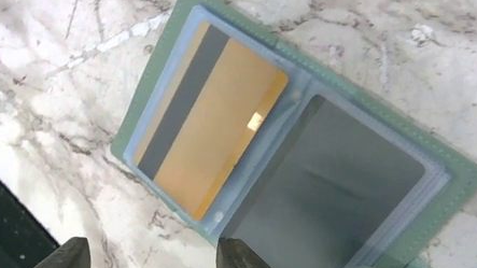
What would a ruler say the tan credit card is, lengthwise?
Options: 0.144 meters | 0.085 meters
0.085 meters
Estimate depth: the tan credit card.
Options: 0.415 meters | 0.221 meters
0.221 meters
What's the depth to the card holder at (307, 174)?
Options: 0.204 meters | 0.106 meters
0.204 meters
